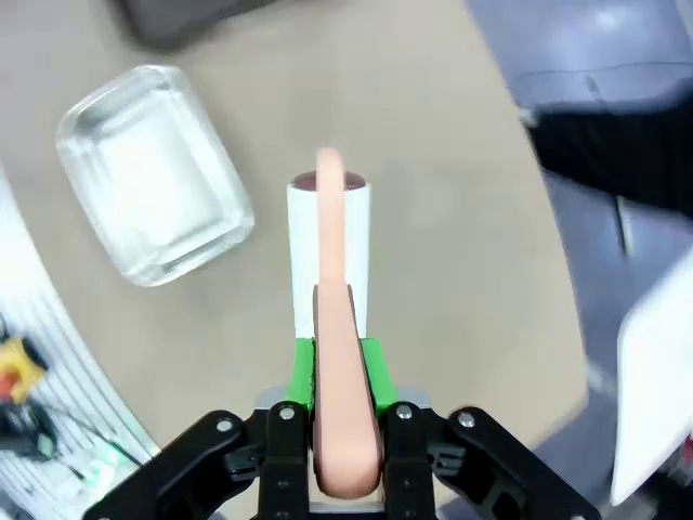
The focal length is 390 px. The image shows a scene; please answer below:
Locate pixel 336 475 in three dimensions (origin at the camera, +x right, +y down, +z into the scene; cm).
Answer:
(-0.3, 5.8, 9.9)

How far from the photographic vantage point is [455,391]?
0.490 metres

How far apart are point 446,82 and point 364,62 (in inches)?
3.96

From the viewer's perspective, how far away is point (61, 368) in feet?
1.643

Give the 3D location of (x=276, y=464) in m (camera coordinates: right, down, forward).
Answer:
(-0.019, 0.052, 0.094)

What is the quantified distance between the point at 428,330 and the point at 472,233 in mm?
129

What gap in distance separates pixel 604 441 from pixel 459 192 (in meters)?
2.371

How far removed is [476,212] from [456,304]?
0.114 metres

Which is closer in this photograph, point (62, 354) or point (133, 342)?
point (133, 342)

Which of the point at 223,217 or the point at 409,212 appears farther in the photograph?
the point at 409,212

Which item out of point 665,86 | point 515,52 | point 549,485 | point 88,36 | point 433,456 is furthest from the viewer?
point 665,86

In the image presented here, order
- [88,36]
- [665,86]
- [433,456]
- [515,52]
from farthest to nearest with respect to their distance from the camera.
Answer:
[665,86]
[515,52]
[88,36]
[433,456]

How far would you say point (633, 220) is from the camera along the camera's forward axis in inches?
64.18

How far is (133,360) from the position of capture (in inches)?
15.25

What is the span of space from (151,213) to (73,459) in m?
0.522

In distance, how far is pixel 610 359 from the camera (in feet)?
5.762

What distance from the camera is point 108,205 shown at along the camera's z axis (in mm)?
325

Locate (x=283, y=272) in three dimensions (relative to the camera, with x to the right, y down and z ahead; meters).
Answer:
(-0.068, 0.006, 0.410)

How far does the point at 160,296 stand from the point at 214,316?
0.207 feet

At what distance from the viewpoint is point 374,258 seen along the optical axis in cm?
43.0

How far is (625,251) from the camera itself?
1649mm

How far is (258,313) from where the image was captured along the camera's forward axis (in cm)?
41.1

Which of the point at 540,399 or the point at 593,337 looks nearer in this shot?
the point at 540,399
